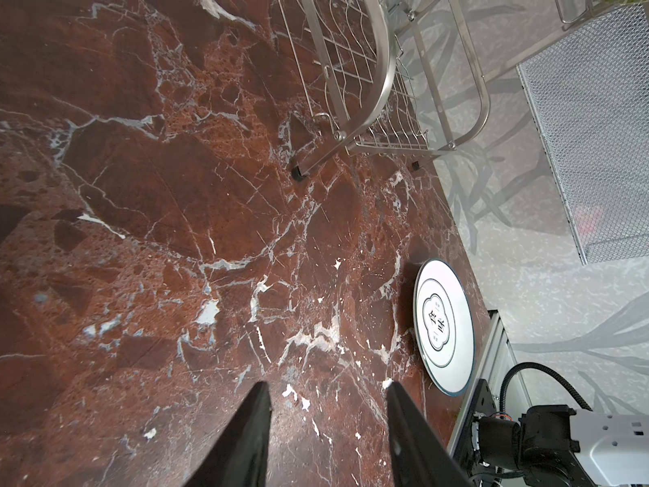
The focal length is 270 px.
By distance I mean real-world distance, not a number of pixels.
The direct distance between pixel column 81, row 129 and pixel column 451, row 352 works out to 53.0 centimetres.
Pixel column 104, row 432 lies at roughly 16.9 centimetres from the camera.
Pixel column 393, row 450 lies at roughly 8.6 centimetres from the camera.
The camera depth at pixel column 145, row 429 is 18.2 centimetres.
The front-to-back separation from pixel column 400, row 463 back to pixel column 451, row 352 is 38.2 centimetres.
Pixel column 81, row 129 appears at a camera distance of 19.4 centimetres.
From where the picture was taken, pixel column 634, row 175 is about 44.8 centimetres away.
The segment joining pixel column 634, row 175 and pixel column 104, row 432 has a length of 75.2 centimetres.
